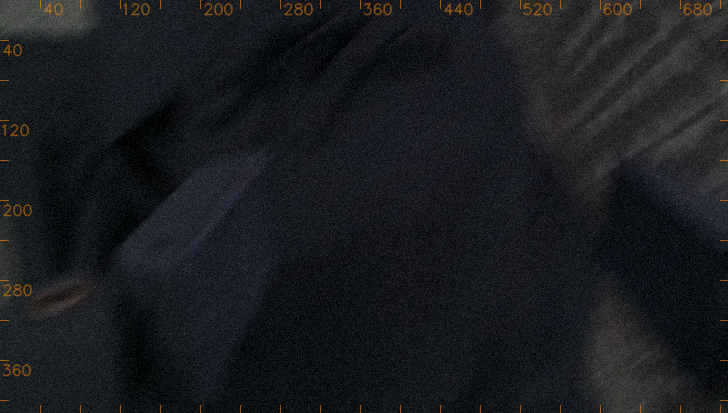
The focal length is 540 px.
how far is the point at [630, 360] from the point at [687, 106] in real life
Best guess: 110 millimetres.
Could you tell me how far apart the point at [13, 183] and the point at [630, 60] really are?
About 229 millimetres, straight-line.
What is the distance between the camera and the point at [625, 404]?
Roughly 214 millimetres from the viewpoint.
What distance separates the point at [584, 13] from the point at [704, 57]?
Straight line: 70 millimetres.
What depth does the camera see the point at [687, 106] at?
Close to 159 millimetres.
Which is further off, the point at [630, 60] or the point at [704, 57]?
That would be the point at [630, 60].
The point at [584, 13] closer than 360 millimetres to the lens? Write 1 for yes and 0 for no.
1
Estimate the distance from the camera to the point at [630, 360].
I'd say 215 millimetres.
